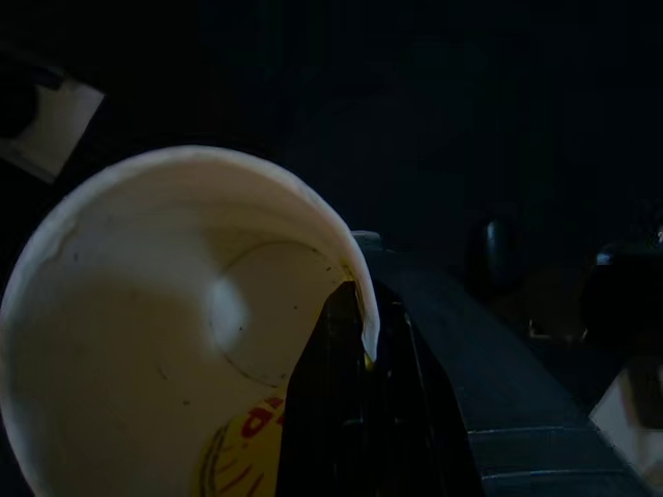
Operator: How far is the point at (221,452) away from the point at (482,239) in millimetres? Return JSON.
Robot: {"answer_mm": 574}
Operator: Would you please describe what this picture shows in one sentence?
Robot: In a dimly lit scene, a dark gripper is at the rim of a white, round-mouthed container that holds a yellow item with red markings.
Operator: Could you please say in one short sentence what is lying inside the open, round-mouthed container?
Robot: A yellow item with red markings is inside the container.
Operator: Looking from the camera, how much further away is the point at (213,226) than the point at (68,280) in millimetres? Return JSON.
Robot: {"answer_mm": 39}
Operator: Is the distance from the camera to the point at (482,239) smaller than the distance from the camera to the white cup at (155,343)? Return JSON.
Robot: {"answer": false}
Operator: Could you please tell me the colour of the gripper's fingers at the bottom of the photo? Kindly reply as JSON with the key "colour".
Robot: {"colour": "black"}
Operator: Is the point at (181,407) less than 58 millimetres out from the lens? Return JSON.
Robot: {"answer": false}
